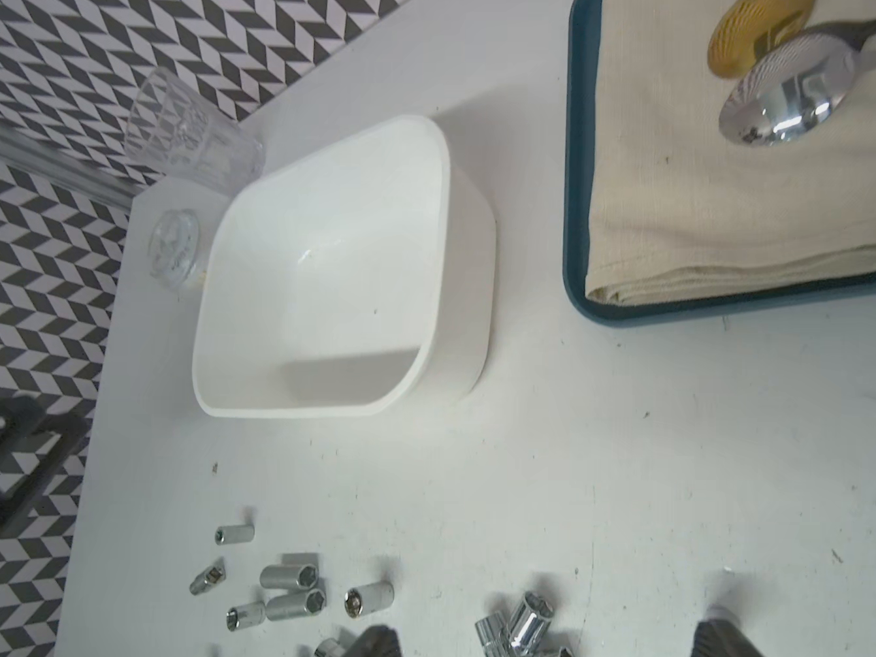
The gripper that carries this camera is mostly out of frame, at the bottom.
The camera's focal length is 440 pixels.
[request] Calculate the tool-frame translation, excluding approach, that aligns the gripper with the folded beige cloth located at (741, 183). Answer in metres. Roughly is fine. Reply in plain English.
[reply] The in-plane displacement from the gripper axis to the folded beige cloth located at (741, 183) amounts to 0.10 metres to the right and 0.07 metres up.
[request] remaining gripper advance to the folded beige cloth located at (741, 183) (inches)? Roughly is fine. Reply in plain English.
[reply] Counting only the direction the gripper points, the folded beige cloth located at (741, 183) is ahead of the jaw tips by 6 inches.
